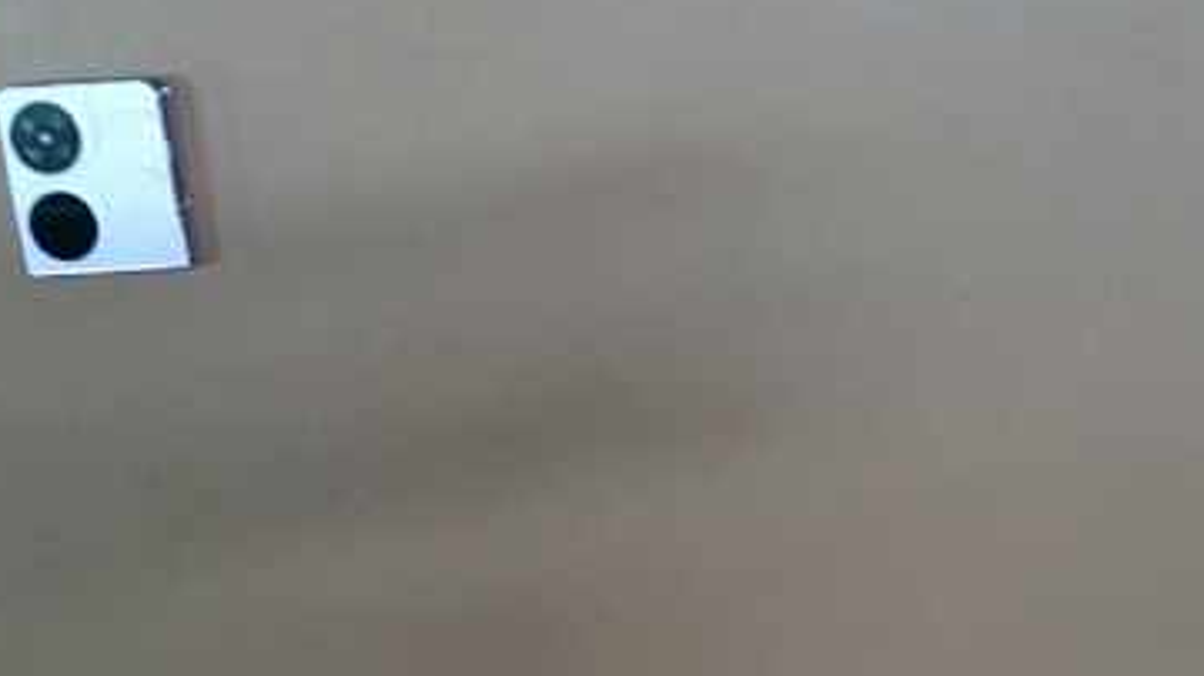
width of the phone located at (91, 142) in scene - 7.5 cm
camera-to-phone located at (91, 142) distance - 56.2 cm
